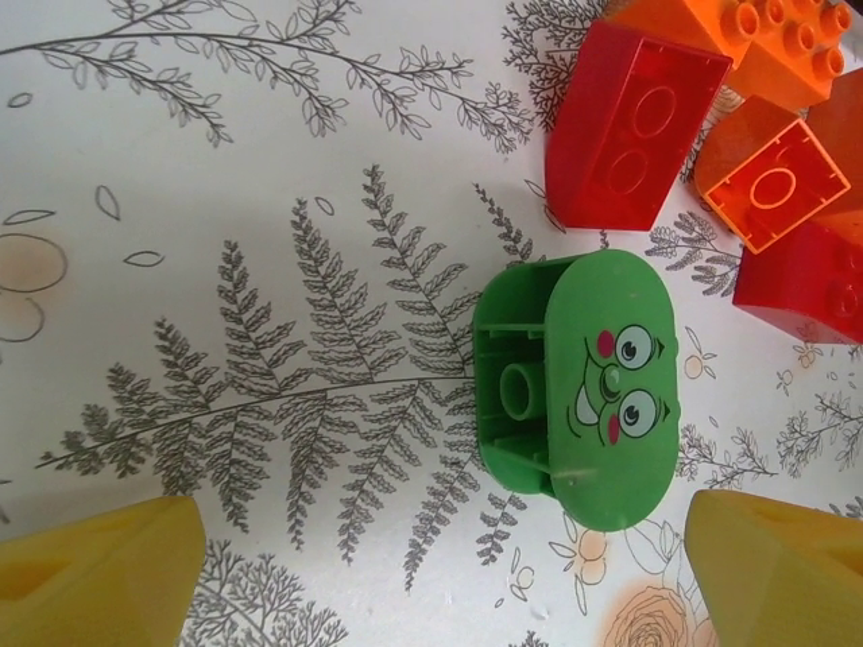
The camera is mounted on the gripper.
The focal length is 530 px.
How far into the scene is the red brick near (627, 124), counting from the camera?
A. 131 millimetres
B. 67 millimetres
A. 131 millimetres

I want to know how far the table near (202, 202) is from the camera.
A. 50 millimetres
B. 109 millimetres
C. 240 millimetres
B. 109 millimetres

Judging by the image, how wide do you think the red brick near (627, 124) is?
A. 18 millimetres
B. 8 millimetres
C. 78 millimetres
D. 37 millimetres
D. 37 millimetres

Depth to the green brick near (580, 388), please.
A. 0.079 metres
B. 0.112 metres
B. 0.112 metres

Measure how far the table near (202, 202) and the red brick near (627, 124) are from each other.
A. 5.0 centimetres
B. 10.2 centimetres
B. 10.2 centimetres

